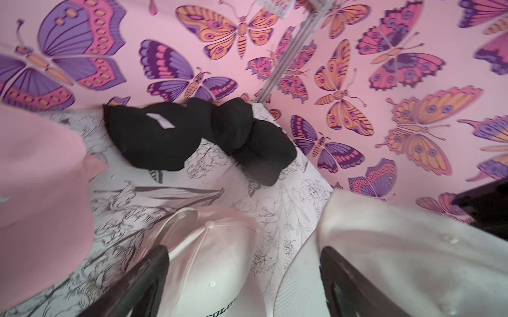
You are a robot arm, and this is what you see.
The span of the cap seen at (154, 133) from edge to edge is 19.8 centimeters.
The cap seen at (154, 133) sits 35.6 centimeters from the camera.
